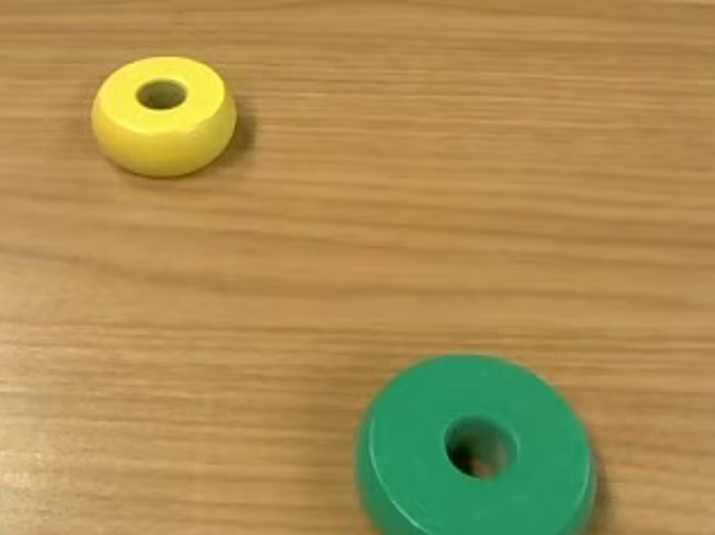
depth from camera for the spot at (308, 456)
[cm] Round it. Digits only.
Answer: 23
depth from camera for the spot at (58, 445)
[cm] Round it. Digits only.
Answer: 23
depth from camera for the spot at (294, 276)
[cm] Round it. Digits only.
Answer: 27
depth from camera for the spot at (233, 420)
[cm] Round it. Digits only.
Answer: 24
depth from camera for the spot at (33, 313)
[cm] Round it. Digits only.
Answer: 26
depth from camera for the spot at (26, 456)
[cm] Round it. Digits only.
Answer: 23
how far is it the spot at (308, 456) to the spot at (233, 420)
[cm] Round it. Digits only.
Answer: 2
